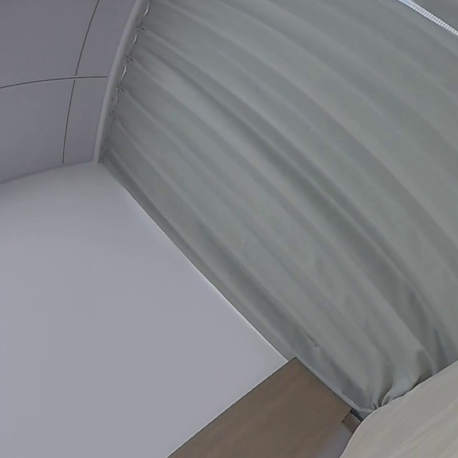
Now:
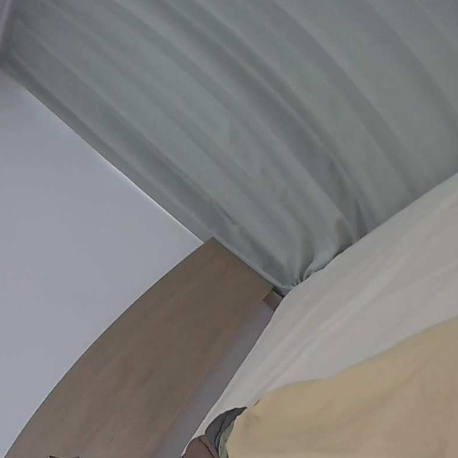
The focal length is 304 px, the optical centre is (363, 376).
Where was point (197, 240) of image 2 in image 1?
[282, 358]
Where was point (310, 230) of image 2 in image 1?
[390, 359]
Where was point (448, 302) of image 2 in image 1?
out of view
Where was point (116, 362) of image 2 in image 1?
out of view
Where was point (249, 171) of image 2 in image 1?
[333, 300]
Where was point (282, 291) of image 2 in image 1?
[360, 414]
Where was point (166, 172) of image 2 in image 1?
[255, 292]
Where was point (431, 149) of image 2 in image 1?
out of view
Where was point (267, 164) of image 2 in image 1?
[351, 294]
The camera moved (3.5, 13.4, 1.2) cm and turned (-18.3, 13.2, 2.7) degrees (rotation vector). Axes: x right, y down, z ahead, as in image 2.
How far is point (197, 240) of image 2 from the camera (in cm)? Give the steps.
Match in image 1: (282, 358)
Lens distortion: too large to triangulate
Depth ≈ 130.9 cm
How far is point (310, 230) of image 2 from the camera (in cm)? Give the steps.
Match in image 1: (390, 359)
Lens distortion: too large to triangulate
Depth ≈ 121.3 cm
